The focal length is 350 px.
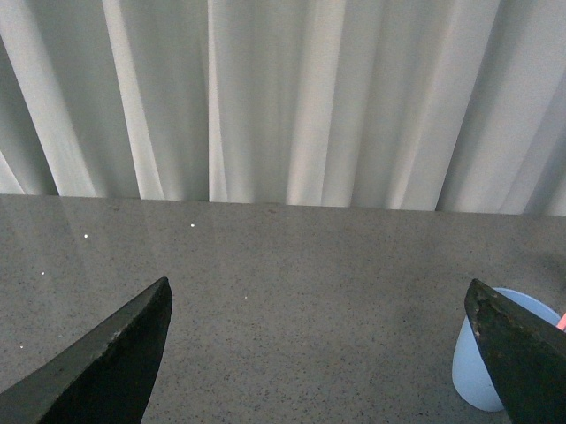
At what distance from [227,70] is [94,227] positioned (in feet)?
1.103

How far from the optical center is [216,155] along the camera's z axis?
60.4 cm

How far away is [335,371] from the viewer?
0.370 meters

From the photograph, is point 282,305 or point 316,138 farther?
point 316,138

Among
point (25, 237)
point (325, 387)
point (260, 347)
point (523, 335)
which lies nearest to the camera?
point (523, 335)

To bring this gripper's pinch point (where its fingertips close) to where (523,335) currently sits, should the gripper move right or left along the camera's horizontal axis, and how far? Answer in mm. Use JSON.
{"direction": "right", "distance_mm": 44}

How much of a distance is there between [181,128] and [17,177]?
0.326 meters

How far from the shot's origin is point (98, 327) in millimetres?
76

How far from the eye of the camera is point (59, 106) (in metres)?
0.561

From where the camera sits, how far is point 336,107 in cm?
55.8

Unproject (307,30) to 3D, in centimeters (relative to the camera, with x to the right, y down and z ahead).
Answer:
(3.6, -27.3, 51.3)

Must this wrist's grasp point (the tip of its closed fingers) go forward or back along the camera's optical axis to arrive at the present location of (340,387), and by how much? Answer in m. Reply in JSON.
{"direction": "forward", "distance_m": 0.254}

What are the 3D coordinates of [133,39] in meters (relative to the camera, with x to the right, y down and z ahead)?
(-0.210, -0.251, 0.494)

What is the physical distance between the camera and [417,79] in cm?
54.8

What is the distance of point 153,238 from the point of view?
56.4cm

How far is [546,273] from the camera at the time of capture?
51.9 centimetres

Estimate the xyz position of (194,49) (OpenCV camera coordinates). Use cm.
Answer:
(-13.9, -26.4, 55.0)

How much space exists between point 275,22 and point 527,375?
55.5cm

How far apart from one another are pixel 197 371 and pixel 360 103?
1.449 ft

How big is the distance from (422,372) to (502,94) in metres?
0.439

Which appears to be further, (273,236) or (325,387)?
(273,236)

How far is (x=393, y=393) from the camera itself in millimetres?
351

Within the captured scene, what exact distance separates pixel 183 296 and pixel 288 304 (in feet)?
0.449

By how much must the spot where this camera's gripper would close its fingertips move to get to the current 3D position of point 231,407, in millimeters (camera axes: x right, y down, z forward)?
(-58, 160, 232)

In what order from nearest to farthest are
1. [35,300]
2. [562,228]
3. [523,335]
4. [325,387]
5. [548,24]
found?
1. [523,335]
2. [325,387]
3. [35,300]
4. [548,24]
5. [562,228]

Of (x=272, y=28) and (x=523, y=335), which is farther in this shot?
(x=272, y=28)

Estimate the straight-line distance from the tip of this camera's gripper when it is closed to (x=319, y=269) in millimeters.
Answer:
414
